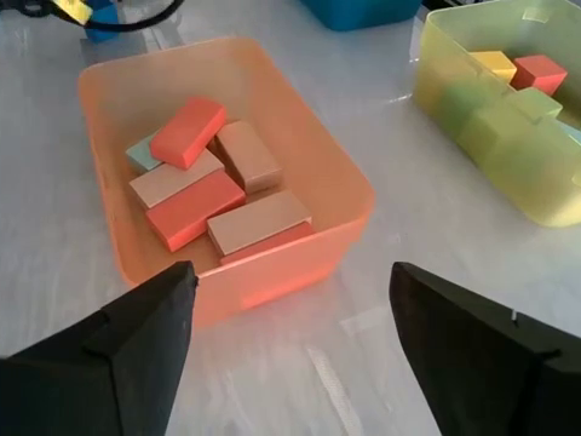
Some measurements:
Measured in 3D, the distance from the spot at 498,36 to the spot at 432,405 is 37.5 centimeters.
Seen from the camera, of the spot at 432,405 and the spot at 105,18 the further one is the spot at 105,18.
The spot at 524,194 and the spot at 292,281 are 17.6 centimeters apart.
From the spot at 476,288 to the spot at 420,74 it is 19.1 centimeters.
